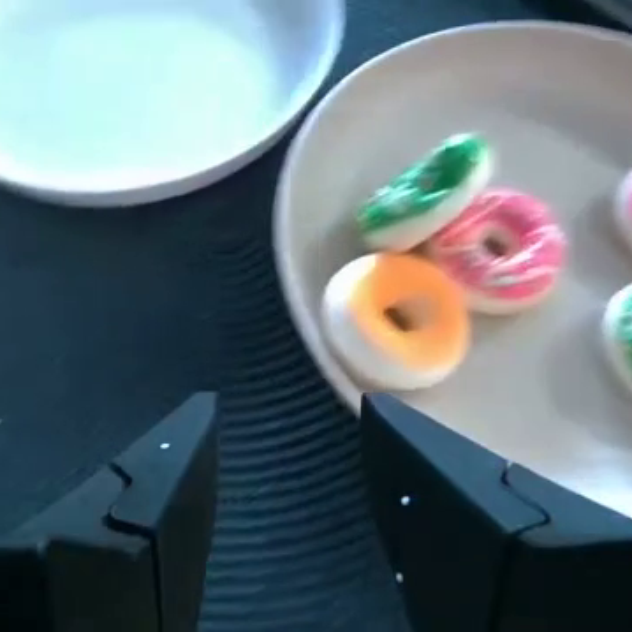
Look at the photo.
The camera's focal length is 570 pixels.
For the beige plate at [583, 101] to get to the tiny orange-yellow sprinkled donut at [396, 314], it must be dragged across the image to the left.
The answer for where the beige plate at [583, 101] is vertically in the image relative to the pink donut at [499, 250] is up.
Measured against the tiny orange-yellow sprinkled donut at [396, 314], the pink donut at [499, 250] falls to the right in the image.
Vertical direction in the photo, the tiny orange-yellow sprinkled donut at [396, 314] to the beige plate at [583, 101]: up.
